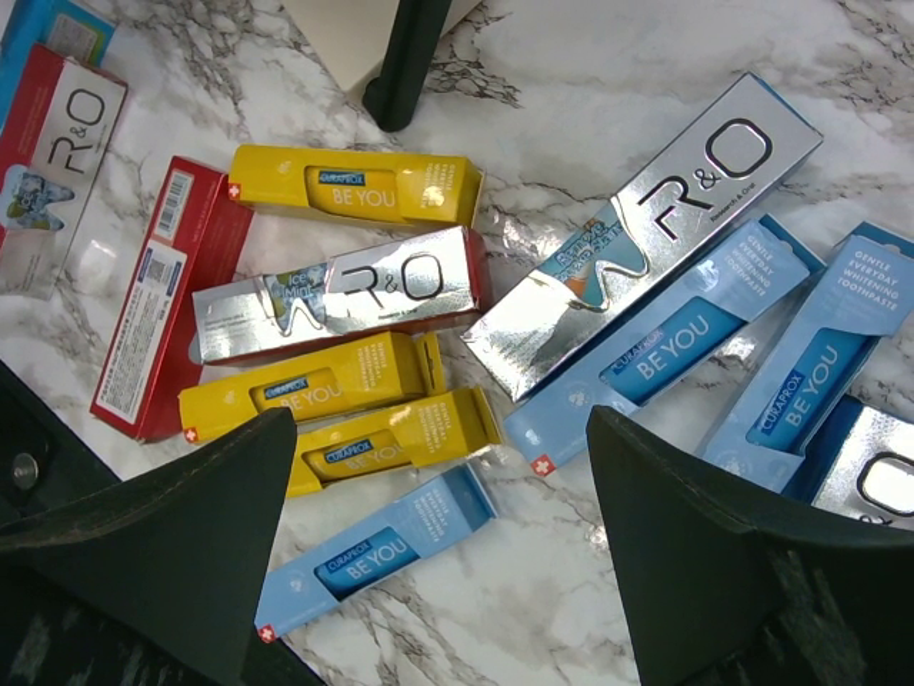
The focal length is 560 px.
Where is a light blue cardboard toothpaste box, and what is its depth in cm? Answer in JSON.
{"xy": [760, 263], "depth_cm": 25.9}
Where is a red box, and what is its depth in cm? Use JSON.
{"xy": [197, 229], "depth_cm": 35.7}
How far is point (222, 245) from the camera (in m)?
0.374
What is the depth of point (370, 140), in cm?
36.3
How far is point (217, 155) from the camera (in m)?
0.404
